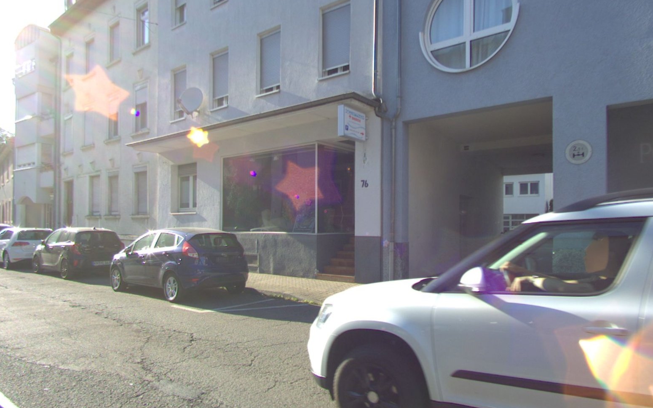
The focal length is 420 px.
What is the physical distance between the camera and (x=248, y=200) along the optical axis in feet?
43.2

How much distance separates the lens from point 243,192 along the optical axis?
1321 centimetres

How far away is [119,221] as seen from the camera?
58.4 feet

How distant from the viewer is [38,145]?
938 inches

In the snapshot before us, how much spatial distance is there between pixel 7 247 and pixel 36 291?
18.3 ft

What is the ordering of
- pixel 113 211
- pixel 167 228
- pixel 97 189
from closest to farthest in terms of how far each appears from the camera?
pixel 167 228
pixel 113 211
pixel 97 189

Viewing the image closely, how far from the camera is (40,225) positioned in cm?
2809

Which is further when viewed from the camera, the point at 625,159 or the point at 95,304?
the point at 95,304

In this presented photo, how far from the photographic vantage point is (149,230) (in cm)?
1615

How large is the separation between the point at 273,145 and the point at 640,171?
334 inches

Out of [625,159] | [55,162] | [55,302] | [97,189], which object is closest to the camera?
[625,159]

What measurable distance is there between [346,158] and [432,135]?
99.7 inches

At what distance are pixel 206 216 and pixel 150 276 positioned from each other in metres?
4.98

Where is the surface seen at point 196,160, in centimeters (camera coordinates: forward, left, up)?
(1420, 430, 140)

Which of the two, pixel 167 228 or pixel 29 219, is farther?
pixel 29 219

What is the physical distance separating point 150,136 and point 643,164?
1553cm

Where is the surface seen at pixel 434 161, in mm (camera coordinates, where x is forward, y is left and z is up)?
(11571, -2982, 1144)

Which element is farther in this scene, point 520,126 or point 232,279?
point 520,126

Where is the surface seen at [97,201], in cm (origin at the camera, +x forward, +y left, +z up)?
(1965, 1048, 12)

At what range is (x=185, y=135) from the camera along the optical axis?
14662 millimetres

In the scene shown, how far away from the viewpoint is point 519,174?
18.7 m

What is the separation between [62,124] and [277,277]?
17472 mm

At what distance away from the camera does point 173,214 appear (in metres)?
15.3
